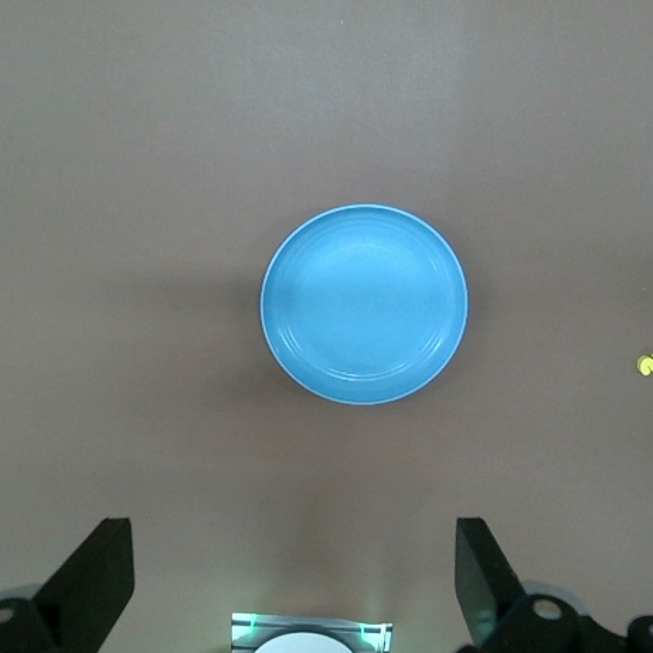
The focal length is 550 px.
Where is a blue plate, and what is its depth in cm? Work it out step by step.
Location: (364, 288)
Opposite edges: (261, 304), (466, 304)
Span in the image = 466 - 261 = 205 px
Real span: about 19.6 cm
Distance from the camera = focal length * real span / span in the image = 550 * 19.6 / 205 = 52.6 cm
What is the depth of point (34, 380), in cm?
56.6
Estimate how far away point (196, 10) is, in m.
0.47
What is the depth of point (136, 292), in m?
0.54
